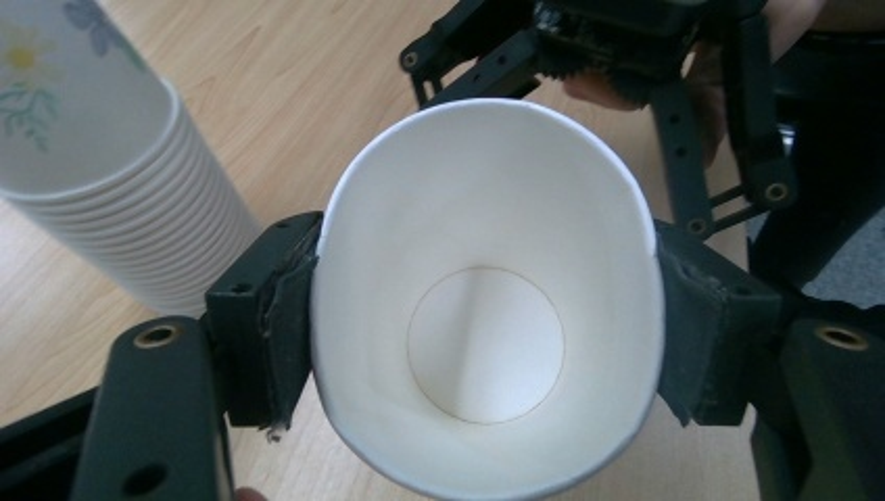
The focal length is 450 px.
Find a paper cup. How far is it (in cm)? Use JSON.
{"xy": [485, 303], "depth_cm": 13.3}
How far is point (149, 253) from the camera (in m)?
0.191
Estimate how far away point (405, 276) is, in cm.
12.5
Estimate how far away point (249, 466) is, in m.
0.197
